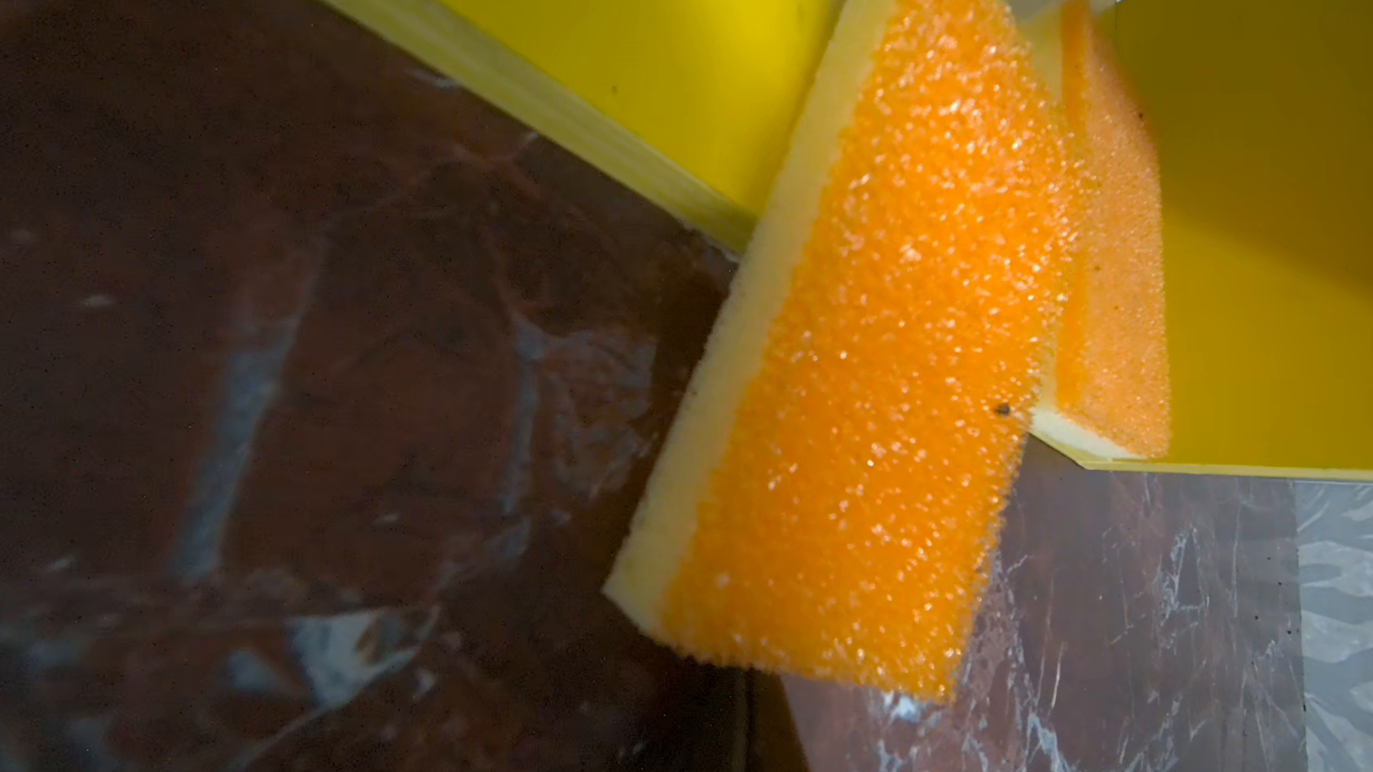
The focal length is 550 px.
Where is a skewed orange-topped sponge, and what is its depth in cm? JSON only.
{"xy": [816, 519], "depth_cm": 8.0}
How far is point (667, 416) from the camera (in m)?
0.10
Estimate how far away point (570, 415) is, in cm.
8.5
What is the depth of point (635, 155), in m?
0.09
